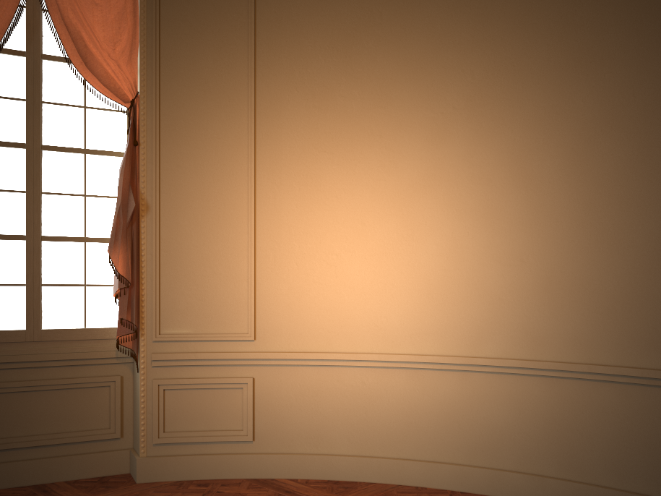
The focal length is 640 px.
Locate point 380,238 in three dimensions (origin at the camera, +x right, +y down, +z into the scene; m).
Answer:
(0.34, -0.06, 4.43)

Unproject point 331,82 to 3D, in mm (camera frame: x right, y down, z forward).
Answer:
(12, -1157, 4571)

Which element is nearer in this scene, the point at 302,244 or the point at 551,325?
the point at 551,325

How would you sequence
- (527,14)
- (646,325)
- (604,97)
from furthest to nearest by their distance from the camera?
(527,14) → (604,97) → (646,325)

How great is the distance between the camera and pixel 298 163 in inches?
180

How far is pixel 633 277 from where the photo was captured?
11.9 ft

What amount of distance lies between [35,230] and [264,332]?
5.56 ft

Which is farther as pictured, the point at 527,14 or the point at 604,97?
the point at 527,14

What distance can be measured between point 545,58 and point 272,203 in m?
2.02

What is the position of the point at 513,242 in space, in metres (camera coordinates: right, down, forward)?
(1.17, -0.03, 4.07)

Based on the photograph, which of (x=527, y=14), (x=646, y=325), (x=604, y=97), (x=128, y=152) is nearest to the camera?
(x=646, y=325)

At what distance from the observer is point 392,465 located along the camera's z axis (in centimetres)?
427

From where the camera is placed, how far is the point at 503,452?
4.01 metres

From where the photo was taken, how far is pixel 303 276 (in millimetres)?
4514

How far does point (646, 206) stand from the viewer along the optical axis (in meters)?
3.60

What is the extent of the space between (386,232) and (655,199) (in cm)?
168

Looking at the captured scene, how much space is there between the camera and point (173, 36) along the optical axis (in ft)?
15.1

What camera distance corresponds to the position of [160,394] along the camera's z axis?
442 cm

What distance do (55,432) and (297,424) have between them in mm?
1672

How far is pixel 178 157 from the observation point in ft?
14.9

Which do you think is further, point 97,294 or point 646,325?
point 97,294

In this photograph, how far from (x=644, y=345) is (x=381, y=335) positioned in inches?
65.0

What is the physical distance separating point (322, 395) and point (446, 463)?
3.14 feet
